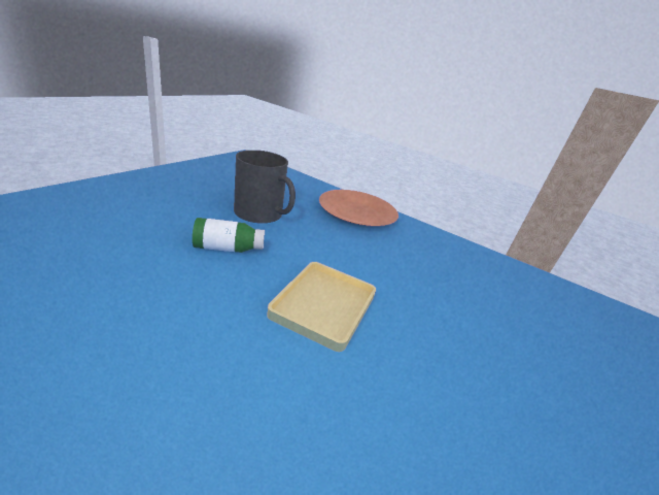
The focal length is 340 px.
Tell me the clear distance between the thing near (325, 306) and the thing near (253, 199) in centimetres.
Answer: About 12.6 cm.
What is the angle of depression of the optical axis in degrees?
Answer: About 31°.
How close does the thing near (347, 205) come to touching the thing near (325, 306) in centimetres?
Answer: About 15.8 cm.
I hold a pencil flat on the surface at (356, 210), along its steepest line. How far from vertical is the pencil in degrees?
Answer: About 90°.
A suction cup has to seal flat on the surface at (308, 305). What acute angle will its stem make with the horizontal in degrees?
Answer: About 90°.
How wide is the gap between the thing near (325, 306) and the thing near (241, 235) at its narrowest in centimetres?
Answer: About 7.3 cm.
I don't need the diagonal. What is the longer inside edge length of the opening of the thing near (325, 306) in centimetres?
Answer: About 12.0 cm.
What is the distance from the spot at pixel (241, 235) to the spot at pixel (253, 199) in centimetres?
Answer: About 11.1 cm.
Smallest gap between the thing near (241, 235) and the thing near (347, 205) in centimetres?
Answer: About 16.7 cm.
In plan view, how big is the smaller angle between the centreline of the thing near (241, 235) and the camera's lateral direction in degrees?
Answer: About 5°.
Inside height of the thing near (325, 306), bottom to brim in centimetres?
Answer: About 1.1 cm.
